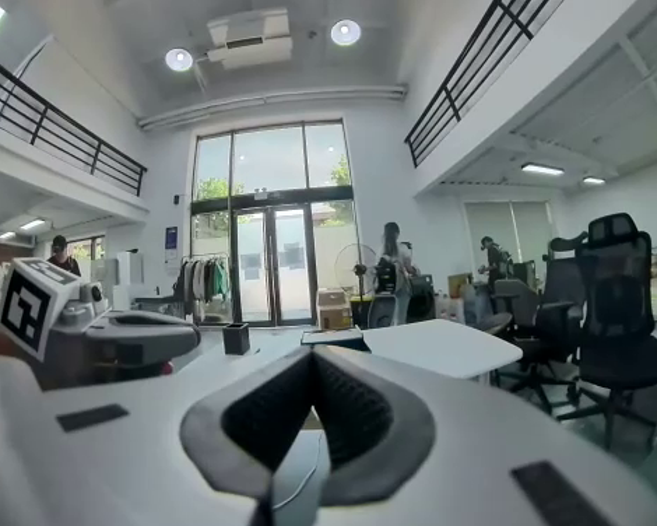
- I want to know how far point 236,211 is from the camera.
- 4.24 metres
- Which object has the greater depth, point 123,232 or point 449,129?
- point 123,232
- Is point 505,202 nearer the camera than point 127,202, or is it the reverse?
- point 127,202
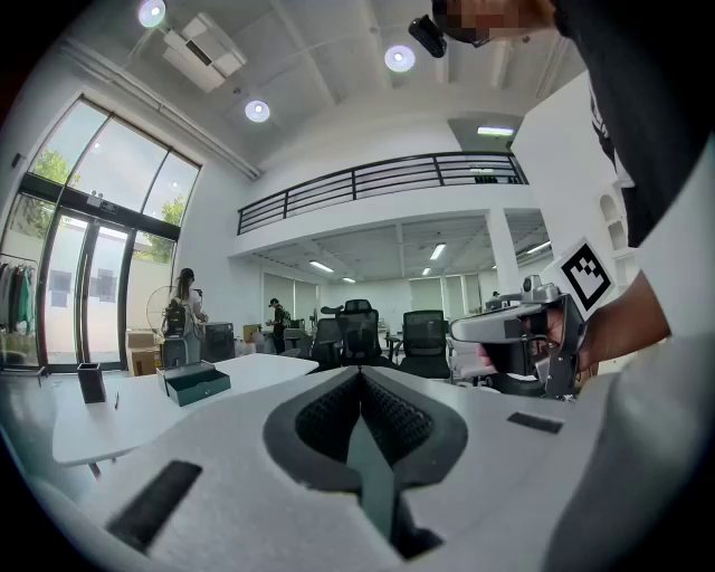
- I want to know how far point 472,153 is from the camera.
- 2.43 metres
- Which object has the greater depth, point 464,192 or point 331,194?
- point 331,194
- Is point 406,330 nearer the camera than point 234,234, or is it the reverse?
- point 406,330
